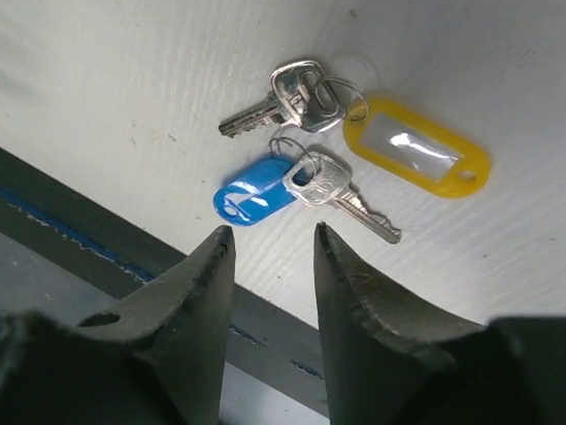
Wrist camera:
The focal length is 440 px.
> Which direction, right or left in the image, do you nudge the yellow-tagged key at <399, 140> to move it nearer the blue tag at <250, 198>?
left
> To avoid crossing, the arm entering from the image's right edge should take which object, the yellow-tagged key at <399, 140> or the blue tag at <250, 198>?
the yellow-tagged key
